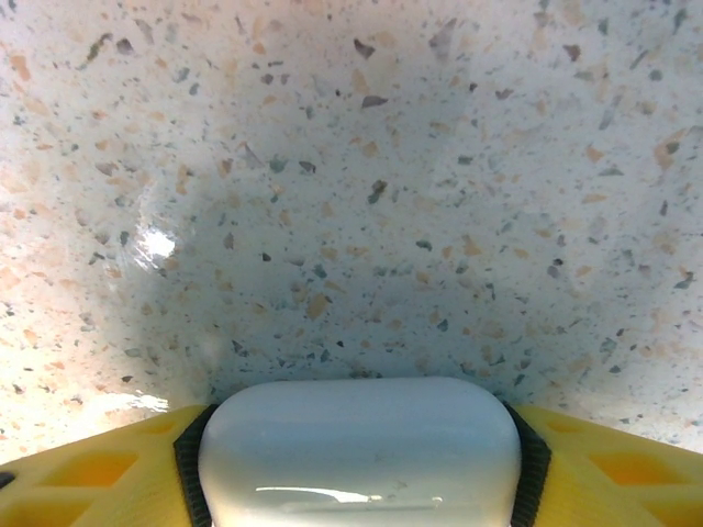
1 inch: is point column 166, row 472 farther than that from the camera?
Yep.
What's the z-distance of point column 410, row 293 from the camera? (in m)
That's 0.080 metres.
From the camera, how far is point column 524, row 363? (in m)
0.086 metres from the camera.
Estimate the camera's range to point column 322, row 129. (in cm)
About 6.8 centimetres from the camera.
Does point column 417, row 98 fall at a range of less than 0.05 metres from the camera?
Nope.
